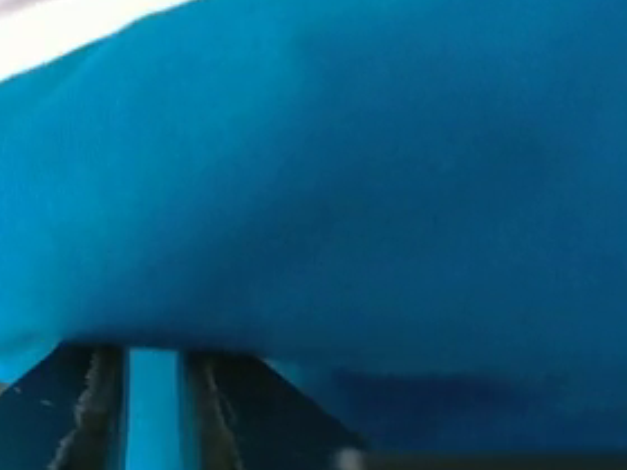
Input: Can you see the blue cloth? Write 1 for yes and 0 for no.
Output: 1
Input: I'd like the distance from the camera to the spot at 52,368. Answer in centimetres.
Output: 10.2 cm from the camera.
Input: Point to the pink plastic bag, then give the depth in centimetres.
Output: I'd need a view that shows the pink plastic bag, and this one doesn't.
